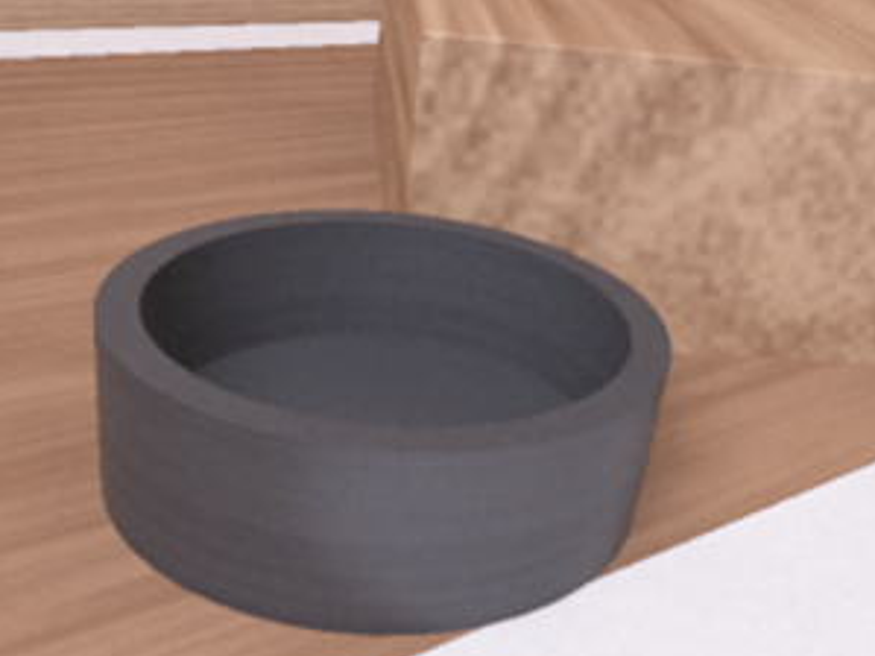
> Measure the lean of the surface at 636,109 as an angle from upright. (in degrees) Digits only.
0
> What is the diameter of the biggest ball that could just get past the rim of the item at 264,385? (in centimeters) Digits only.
5.9
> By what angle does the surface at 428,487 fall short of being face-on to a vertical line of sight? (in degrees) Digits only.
87
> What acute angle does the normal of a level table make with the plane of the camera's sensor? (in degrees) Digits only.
25
